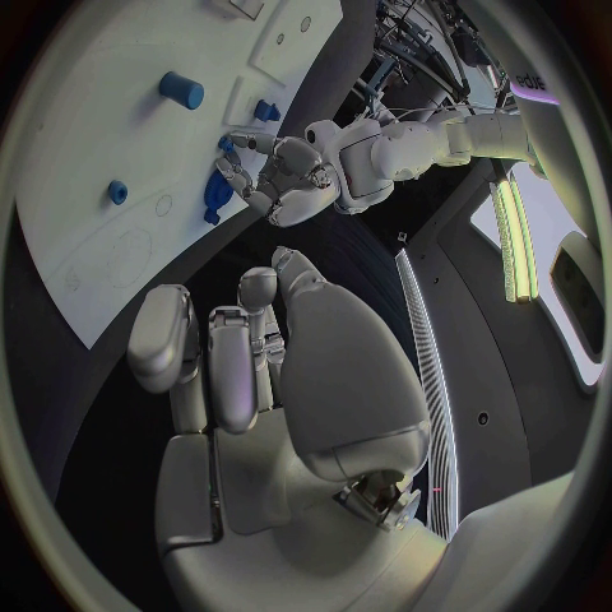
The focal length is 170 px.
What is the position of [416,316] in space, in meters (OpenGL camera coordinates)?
(1.590, -0.129, -2.053)

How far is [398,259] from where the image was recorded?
2.812m

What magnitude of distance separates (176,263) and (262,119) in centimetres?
21.8

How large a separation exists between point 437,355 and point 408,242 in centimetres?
184.4

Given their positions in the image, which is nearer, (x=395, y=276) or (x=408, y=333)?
(x=408, y=333)

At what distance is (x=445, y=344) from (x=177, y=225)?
2.303 metres

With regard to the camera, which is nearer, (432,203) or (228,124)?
(228,124)

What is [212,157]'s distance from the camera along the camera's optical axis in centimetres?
17.4

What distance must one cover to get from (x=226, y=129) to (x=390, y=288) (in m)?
2.264

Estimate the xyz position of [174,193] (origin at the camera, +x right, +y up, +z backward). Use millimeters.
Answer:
(-147, 104, -151)

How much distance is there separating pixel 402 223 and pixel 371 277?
153.6cm

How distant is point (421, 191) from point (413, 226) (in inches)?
20.32

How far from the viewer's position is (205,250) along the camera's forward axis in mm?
316

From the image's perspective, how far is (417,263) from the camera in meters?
2.375

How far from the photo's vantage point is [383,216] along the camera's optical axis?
8.325ft

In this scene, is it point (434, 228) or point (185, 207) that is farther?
point (434, 228)

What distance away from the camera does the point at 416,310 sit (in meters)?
2.093

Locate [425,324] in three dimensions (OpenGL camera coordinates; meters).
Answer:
(1.605, -0.200, -1.873)

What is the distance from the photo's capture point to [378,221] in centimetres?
257.2

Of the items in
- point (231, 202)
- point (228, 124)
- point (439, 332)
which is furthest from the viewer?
point (439, 332)

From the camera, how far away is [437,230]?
7.123 feet

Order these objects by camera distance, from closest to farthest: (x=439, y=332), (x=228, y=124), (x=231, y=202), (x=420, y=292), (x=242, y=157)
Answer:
(x=228, y=124), (x=242, y=157), (x=231, y=202), (x=439, y=332), (x=420, y=292)

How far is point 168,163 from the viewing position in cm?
11.9
